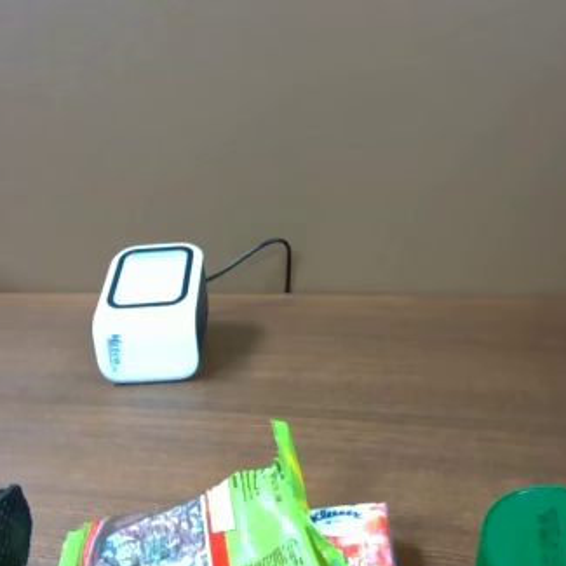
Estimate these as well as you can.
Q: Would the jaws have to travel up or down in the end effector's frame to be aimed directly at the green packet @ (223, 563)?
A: It's down in the gripper's frame.
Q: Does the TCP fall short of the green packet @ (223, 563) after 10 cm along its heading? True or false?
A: true
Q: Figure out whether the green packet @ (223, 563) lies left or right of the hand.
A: Confirmed: left.
